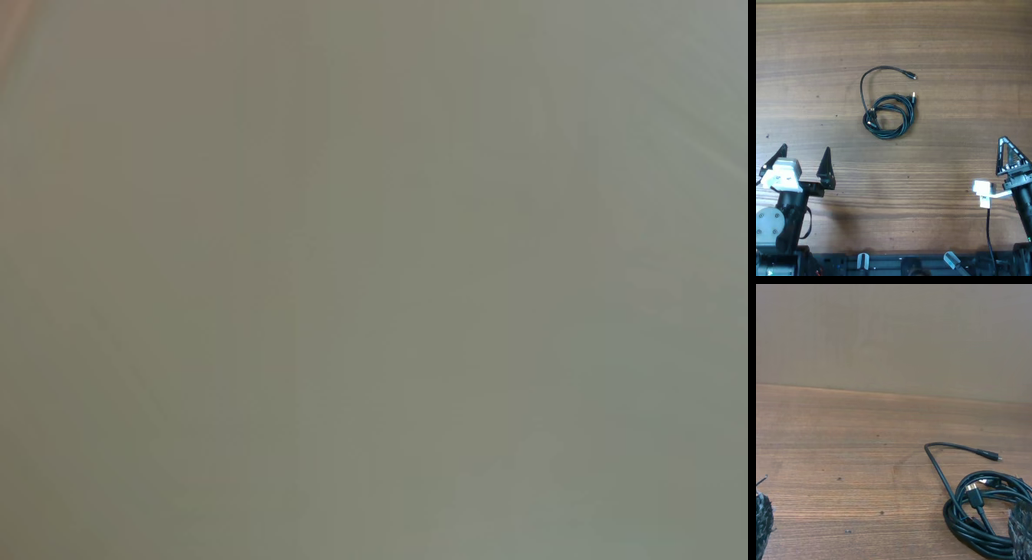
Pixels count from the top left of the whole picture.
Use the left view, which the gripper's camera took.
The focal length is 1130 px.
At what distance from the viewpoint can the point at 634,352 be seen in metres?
0.607

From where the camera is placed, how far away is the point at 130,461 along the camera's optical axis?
1.983ft

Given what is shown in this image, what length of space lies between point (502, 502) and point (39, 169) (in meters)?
0.302

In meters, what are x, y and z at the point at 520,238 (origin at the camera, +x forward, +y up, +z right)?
(0.604, 0.021, 0.078)

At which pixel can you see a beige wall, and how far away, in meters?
[614,310], 0.607 meters

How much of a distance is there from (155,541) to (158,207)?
0.180m

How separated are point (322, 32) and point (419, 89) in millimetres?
57

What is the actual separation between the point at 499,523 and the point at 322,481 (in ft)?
0.332

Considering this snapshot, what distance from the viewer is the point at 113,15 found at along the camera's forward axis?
58.6cm

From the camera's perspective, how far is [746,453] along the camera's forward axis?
0.600m

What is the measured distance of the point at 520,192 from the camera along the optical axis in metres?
0.603

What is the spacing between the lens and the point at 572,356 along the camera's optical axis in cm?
60.9

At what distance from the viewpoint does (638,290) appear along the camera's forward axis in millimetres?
605

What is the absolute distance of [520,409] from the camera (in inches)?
24.05

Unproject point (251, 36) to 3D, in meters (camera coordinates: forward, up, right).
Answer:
(0.591, 0.122, -0.061)
